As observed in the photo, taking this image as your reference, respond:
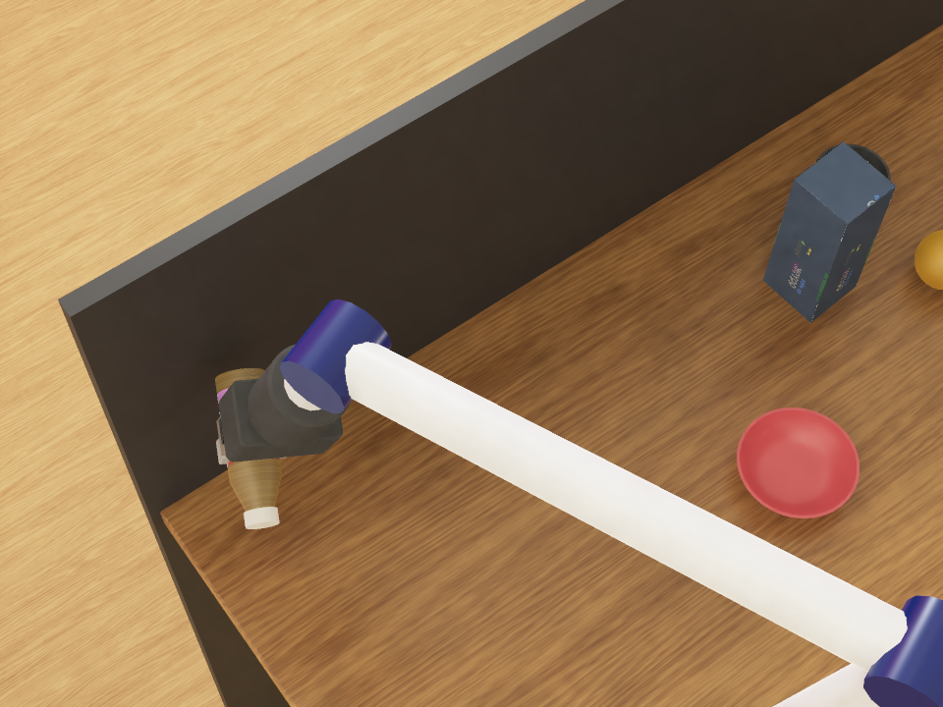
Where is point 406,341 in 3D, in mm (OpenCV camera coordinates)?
(-67, -13, 1694)

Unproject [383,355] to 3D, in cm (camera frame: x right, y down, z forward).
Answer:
(-6.3, 0.2, 118.6)

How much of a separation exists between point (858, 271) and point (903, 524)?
276mm

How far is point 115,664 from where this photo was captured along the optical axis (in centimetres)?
241.4

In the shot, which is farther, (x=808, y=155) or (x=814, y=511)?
(x=808, y=155)

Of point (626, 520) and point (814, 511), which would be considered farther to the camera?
point (814, 511)

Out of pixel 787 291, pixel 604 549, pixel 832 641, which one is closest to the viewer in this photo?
pixel 832 641

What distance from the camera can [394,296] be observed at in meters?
1.604

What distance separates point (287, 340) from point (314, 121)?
1.426m

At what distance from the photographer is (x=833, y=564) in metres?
1.616

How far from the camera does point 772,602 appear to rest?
3.441 ft

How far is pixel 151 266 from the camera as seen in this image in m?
1.316

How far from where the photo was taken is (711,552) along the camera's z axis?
1066 millimetres

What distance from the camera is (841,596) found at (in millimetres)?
1035

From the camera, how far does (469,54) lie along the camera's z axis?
2979 millimetres

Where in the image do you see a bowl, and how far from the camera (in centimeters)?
[798,462], 166.5 centimeters

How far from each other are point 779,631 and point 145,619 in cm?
117.5

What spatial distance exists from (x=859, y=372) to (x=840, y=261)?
13.3cm
